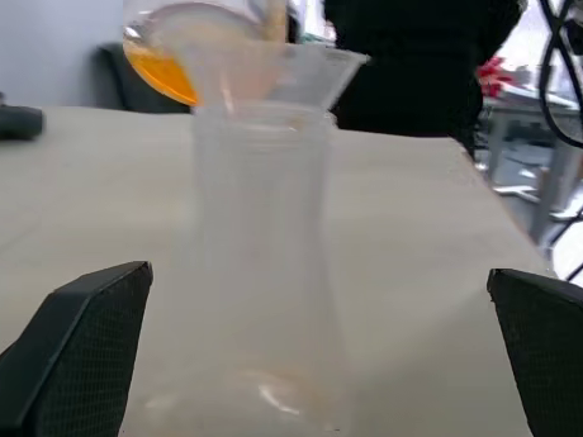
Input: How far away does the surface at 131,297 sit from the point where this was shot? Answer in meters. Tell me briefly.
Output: The camera is separated from the surface at 131,297 by 0.089 m.
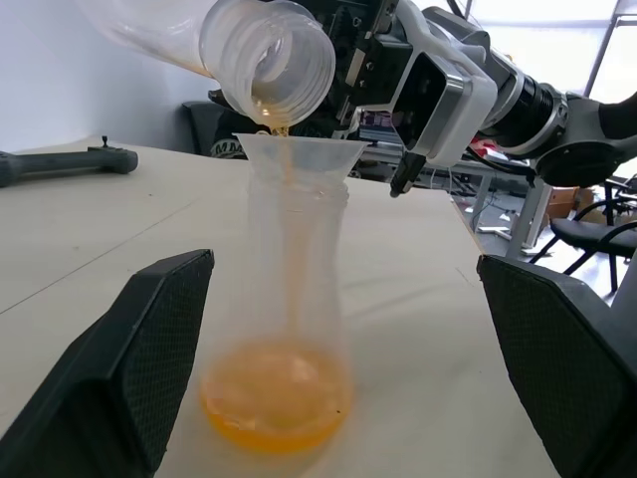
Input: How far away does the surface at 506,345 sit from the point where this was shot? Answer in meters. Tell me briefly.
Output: The camera is separated from the surface at 506,345 by 0.088 m.
